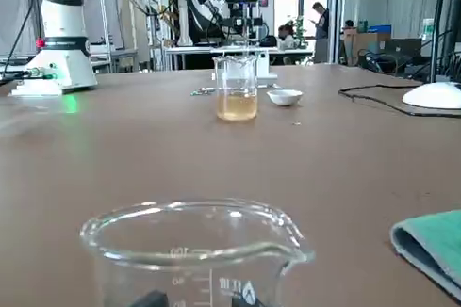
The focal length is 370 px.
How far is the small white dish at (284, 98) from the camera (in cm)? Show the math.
Real size ≈ 5.7 cm
Edges: (270, 97), (300, 97)
Apparent size = 300 - 270 = 30 px
Depth = focal length × real size / apparent size = 370 × 5.7 / 30 = 70.3 cm
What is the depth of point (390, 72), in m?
1.29
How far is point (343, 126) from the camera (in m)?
0.55
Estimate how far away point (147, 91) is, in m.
1.00
